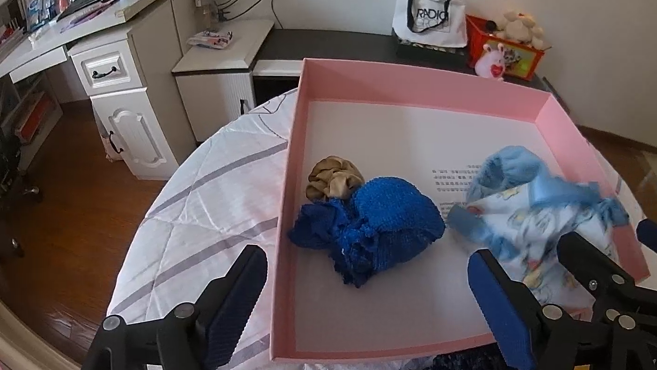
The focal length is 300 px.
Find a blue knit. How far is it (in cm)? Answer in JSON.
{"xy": [379, 225], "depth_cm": 16.2}
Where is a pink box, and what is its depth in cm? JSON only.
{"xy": [412, 82], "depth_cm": 29.8}
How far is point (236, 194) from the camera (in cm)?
21.6
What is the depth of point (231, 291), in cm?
8.0
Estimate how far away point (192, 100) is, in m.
0.926
